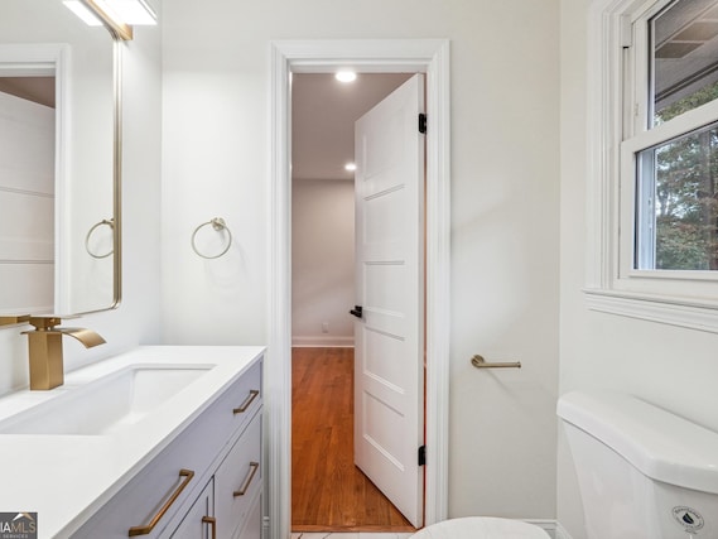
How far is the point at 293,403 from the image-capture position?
10.9 feet

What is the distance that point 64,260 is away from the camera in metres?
1.11

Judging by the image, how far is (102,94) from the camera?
1294 millimetres

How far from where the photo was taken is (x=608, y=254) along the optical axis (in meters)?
1.35

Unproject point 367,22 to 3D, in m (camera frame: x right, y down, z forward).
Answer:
(0.04, -1.05, 1.60)

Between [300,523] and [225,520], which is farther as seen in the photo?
[300,523]

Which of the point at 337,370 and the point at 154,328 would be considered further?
the point at 337,370

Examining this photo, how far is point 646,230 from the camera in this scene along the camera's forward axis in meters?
1.26

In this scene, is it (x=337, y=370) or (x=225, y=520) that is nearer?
(x=225, y=520)

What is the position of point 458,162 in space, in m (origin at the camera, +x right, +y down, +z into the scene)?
(0.43, -0.46, 1.61)

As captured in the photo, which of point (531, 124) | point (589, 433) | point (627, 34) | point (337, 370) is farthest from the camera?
point (337, 370)

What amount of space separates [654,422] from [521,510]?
3.08 ft

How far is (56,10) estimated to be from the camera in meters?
1.11

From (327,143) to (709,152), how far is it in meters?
3.20

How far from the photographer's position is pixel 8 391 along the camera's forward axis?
3.16 ft

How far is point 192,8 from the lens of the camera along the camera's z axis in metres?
1.61

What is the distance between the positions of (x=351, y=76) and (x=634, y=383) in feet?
7.03

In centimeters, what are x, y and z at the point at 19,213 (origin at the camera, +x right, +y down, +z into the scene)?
(-85, -14, 95)

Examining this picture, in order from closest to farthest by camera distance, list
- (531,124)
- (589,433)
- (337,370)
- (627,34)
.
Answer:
(589,433), (627,34), (531,124), (337,370)

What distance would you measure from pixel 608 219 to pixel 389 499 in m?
1.64

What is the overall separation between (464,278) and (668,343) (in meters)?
0.72

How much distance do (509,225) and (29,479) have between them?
64.0 inches

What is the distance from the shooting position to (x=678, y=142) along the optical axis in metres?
1.13
